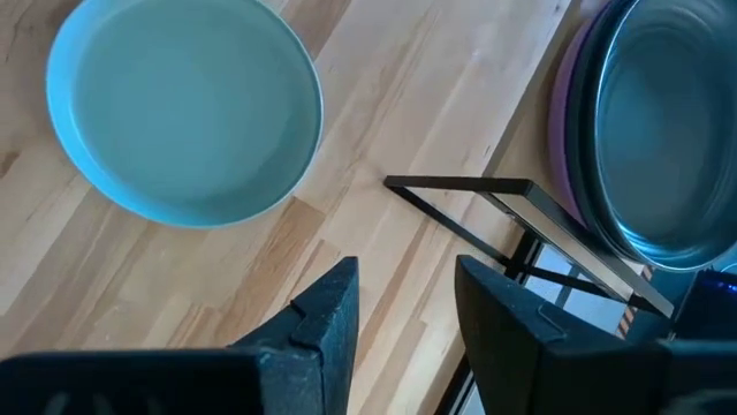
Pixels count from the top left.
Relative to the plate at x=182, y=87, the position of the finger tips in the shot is lower.
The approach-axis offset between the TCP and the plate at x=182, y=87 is 20.7 cm.
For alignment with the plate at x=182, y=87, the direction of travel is left.
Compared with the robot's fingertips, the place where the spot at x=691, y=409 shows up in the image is lower.
